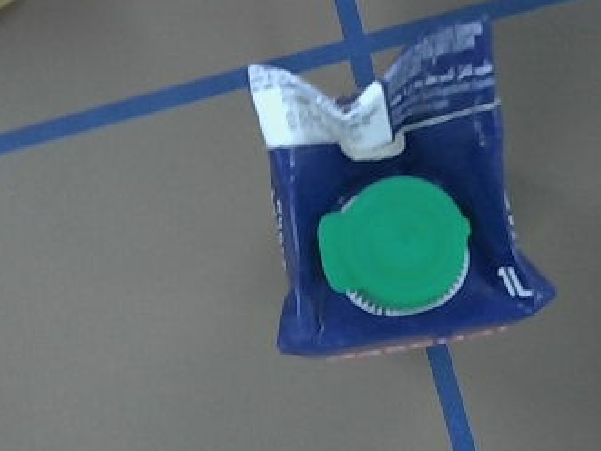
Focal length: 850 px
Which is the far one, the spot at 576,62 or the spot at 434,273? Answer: spot at 576,62
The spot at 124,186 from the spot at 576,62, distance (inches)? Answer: 8.7
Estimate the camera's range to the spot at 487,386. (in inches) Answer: 15.1
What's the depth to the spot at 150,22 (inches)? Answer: 16.3
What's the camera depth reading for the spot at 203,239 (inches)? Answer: 15.9
